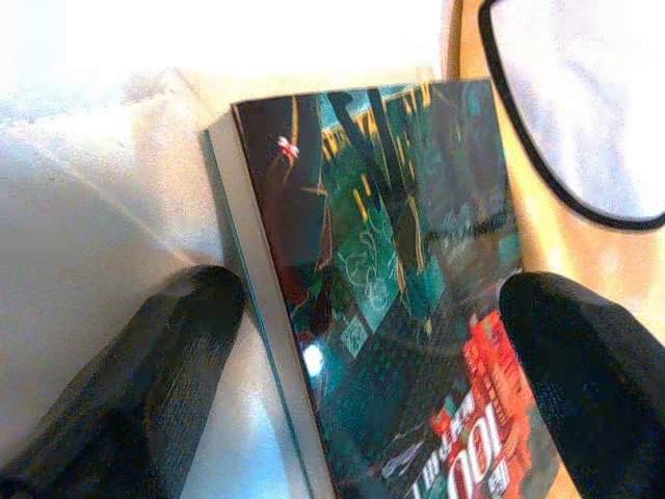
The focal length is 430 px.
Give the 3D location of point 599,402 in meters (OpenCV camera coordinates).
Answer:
(0.040, 0.023, 0.064)

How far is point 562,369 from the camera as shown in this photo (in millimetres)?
74

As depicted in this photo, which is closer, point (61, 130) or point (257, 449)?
point (61, 130)

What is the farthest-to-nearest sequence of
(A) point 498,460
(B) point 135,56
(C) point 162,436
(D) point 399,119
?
(A) point 498,460, (D) point 399,119, (B) point 135,56, (C) point 162,436

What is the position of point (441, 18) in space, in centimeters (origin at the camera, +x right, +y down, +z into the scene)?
(4.8, -10.6, 19.0)

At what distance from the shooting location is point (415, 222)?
0.120m

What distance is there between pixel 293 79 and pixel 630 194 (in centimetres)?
15.6

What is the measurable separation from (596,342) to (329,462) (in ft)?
0.188

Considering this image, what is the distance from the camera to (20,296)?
0.238 feet

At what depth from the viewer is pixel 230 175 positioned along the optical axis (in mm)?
85

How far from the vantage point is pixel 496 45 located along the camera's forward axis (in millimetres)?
183

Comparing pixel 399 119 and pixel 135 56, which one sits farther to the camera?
pixel 399 119

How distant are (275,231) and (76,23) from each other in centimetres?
5.3

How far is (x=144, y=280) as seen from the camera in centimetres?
8.7

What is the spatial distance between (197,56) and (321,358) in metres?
0.073

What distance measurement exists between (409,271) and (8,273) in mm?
89

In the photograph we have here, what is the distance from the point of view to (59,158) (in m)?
0.076

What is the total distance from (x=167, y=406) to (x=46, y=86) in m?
0.060

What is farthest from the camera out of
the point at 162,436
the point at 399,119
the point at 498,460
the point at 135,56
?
the point at 498,460

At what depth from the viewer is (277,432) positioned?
0.107m

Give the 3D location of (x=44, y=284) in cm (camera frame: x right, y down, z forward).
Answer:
(-5.2, 0.6, 7.5)

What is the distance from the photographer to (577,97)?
17.6 centimetres

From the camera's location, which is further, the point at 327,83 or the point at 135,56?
the point at 327,83
